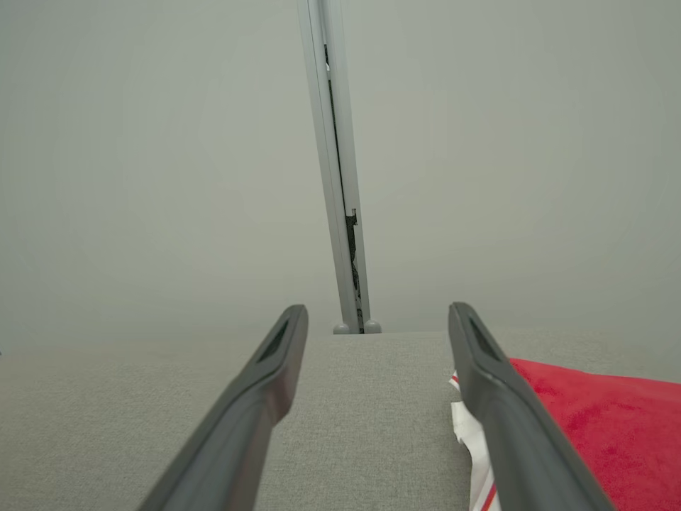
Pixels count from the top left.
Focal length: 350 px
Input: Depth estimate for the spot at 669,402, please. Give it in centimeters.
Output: ~22.4 centimeters
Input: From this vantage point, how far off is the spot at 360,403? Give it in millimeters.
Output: ~353 millimeters
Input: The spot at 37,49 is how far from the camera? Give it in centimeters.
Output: ~69.7 centimeters
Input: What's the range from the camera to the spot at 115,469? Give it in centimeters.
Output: ~31.9 centimeters
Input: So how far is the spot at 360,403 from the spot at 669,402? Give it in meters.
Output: ~0.254 meters
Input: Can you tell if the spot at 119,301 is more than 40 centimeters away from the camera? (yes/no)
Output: yes
